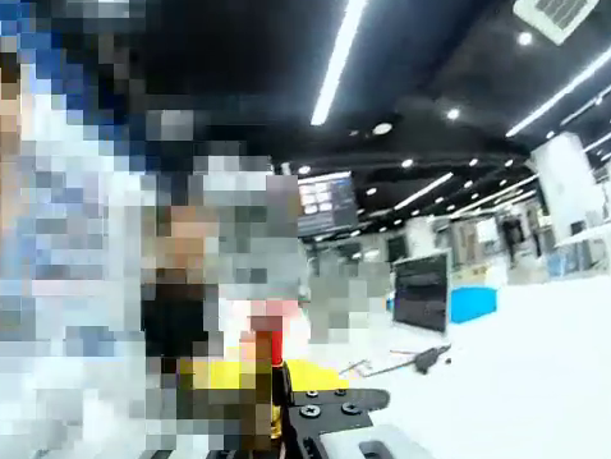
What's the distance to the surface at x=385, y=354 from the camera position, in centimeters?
70.7 centimetres or so.
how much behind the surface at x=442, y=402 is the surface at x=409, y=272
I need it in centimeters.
The surface at x=409, y=272 is farther by 51.2 centimetres.
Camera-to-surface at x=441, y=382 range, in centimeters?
Estimated at 44.1 centimetres.
